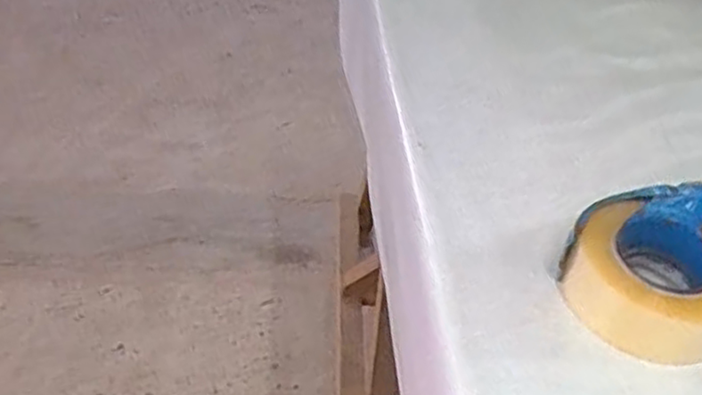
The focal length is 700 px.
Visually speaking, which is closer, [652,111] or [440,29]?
[652,111]

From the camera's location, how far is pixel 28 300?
1423mm

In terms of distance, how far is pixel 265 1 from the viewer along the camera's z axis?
7.407 ft

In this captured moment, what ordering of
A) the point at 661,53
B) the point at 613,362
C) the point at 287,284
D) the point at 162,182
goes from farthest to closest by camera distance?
the point at 162,182, the point at 287,284, the point at 661,53, the point at 613,362

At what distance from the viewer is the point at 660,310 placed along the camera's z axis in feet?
1.710

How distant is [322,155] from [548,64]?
1.070 m

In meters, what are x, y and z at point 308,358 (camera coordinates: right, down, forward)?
(-0.087, 0.328, 1.425)

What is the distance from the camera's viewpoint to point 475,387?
49.1 cm

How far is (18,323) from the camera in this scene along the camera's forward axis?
1.385m

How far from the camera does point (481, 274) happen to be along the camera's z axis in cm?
57.7

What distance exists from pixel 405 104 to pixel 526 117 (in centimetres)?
13.5

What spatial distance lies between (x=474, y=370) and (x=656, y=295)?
0.150 meters

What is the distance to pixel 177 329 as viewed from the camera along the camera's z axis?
4.619 ft

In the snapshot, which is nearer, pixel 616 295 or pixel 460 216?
pixel 616 295

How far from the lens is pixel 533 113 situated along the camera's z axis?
2.534ft

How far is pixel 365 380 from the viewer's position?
1159mm

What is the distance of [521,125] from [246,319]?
88.1 cm

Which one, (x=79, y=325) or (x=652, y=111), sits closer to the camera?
(x=652, y=111)

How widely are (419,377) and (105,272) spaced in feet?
3.594

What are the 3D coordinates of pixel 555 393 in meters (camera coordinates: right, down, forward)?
(0.142, 0.136, 0.491)

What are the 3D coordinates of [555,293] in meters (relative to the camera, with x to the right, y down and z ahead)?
(0.165, 0.078, 0.569)

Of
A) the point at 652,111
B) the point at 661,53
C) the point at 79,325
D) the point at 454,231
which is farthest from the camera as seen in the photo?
the point at 79,325

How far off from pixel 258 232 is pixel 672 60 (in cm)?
103.4
